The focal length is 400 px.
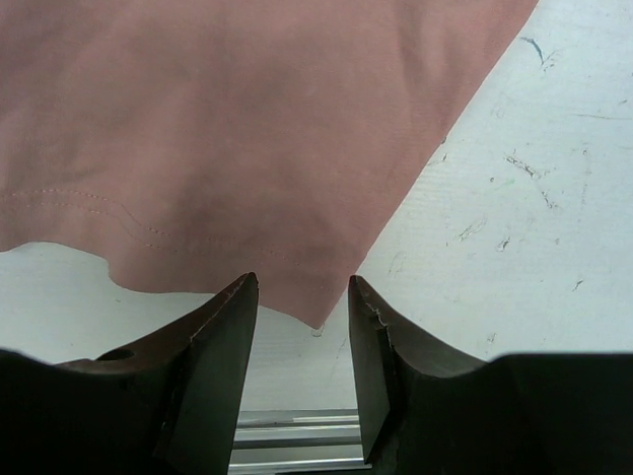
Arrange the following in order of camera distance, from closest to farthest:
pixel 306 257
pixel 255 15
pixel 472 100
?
pixel 255 15 < pixel 472 100 < pixel 306 257

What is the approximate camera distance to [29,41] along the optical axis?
13.1 cm

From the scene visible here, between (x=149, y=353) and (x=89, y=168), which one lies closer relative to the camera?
(x=149, y=353)

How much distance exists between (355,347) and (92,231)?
0.379 feet

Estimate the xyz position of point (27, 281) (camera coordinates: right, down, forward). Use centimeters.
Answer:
(-12.3, 1.9, 16.7)

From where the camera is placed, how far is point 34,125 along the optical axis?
142 mm

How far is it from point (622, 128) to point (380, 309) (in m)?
0.14

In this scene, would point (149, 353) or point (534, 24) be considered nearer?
point (149, 353)

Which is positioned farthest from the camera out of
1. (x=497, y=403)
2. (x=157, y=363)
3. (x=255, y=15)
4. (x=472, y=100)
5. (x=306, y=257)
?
(x=306, y=257)

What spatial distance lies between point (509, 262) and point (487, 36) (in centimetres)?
10.1

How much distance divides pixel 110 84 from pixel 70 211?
53 millimetres

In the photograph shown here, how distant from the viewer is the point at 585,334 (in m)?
0.21

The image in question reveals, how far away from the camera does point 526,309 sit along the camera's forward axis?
0.20 meters

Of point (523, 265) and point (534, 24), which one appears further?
point (523, 265)

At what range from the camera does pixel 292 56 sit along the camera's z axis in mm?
141

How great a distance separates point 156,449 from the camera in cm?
6.3

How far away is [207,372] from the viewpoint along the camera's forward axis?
83 mm

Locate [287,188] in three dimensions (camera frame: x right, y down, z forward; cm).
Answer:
(-1.2, -2.0, 16.2)

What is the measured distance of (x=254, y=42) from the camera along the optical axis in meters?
0.14

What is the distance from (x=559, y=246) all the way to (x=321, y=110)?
0.432 ft

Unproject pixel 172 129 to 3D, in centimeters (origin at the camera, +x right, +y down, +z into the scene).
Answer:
(-5.3, -4.0, 14.8)

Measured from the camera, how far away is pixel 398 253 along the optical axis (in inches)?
7.11

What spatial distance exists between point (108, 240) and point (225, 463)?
0.10 meters
